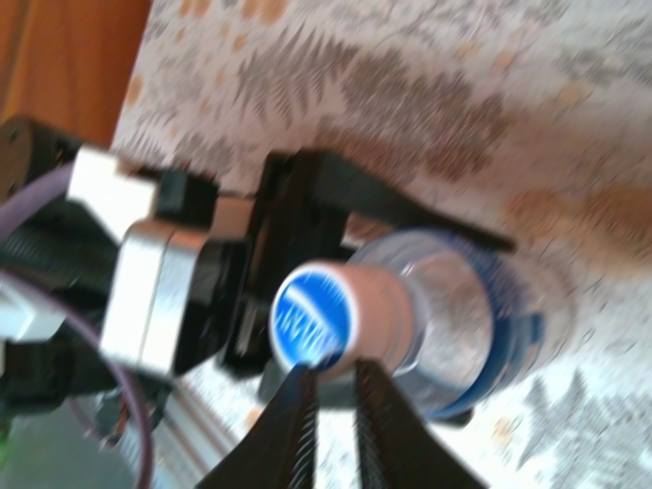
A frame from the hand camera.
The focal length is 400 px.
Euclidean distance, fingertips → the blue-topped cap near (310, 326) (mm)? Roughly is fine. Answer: Approximately 15 mm
